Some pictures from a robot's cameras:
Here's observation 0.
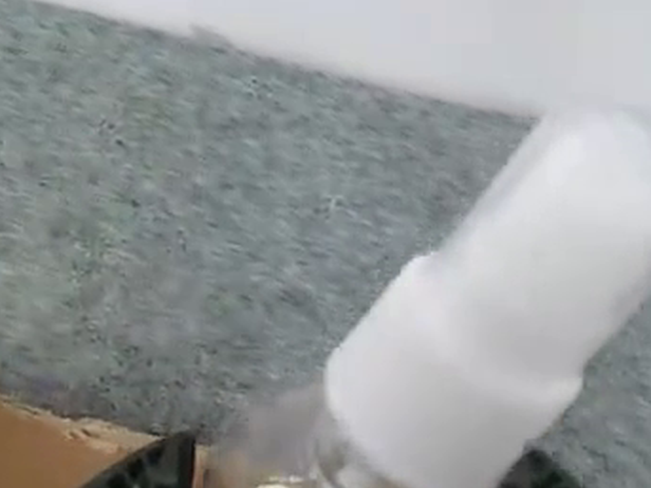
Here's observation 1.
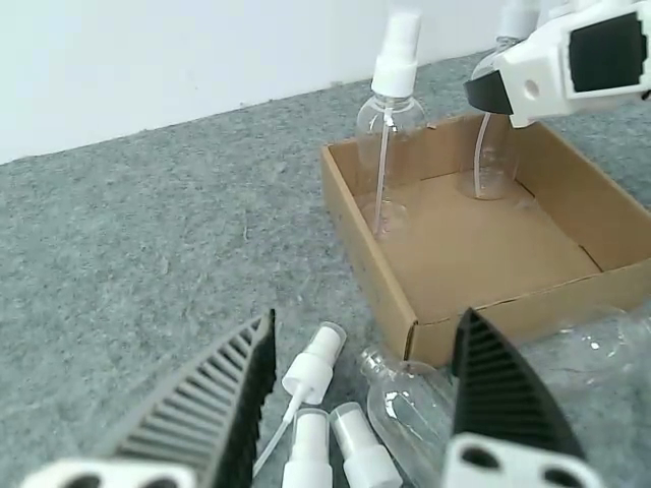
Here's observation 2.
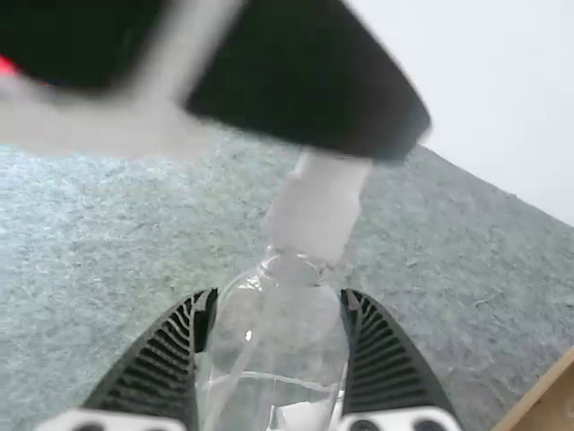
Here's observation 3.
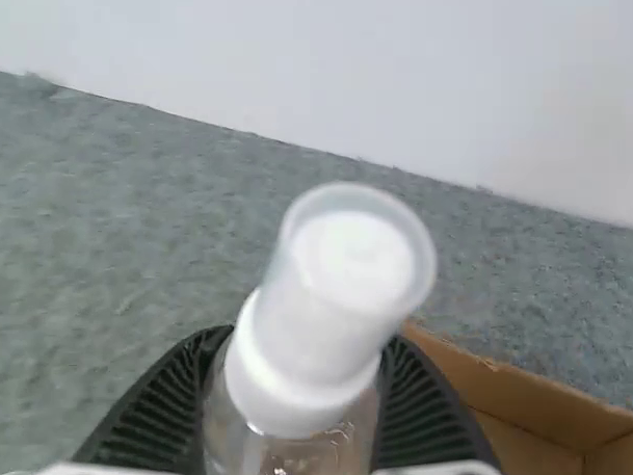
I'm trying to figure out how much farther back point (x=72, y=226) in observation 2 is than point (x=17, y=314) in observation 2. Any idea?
2.3 in
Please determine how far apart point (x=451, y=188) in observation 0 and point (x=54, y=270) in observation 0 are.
5.9 in
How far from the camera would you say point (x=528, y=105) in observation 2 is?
15.7 in
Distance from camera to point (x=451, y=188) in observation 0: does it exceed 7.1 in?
Yes
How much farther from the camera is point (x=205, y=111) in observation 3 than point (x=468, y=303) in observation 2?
6.8 in
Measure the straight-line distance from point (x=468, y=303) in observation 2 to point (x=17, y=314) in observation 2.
12.1 in
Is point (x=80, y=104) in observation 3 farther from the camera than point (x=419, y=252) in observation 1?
Yes
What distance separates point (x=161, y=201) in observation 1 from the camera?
13.1 in
